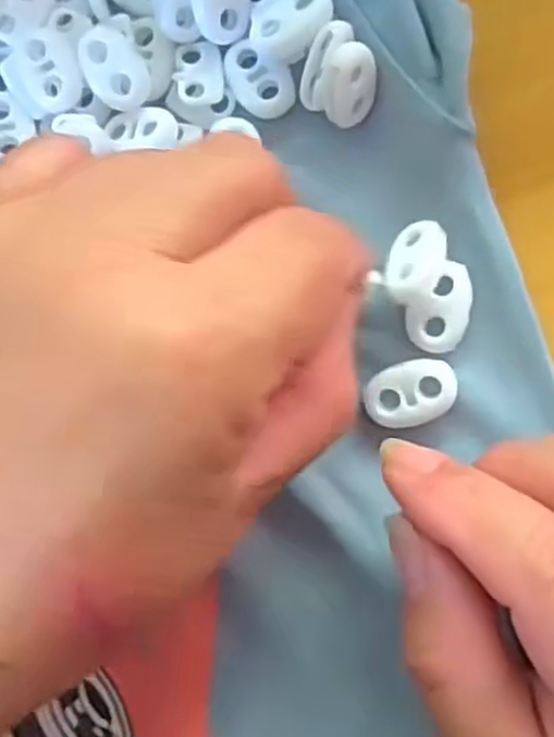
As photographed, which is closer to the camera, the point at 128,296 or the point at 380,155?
the point at 128,296

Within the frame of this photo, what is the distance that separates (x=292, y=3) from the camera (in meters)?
0.200

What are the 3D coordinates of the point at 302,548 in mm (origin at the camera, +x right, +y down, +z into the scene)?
(6, 44, 206)

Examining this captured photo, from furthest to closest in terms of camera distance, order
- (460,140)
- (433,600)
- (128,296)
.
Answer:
(460,140) > (433,600) > (128,296)

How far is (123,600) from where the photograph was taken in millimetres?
141

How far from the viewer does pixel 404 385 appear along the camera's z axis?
20.1 centimetres

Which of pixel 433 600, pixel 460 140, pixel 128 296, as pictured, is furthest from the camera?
pixel 460 140

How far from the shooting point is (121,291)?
13.3 cm

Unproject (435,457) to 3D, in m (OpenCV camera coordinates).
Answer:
(0.033, 0.018, 0.174)

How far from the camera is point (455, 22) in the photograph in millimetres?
191

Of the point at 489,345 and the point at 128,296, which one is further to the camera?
the point at 489,345

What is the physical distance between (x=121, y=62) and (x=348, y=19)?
5.8cm

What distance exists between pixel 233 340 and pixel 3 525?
0.048 m

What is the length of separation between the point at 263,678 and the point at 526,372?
99mm

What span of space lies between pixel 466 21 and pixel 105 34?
91mm

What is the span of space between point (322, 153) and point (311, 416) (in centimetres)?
8.0

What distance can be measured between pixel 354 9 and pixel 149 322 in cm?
11.2

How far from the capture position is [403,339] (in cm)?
20.5

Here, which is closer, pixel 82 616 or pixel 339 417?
pixel 82 616

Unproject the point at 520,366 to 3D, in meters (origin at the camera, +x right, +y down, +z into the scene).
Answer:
(0.058, -0.001, 0.199)

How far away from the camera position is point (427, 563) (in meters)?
0.170

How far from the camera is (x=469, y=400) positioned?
0.203 meters

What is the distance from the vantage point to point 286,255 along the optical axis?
0.483 ft
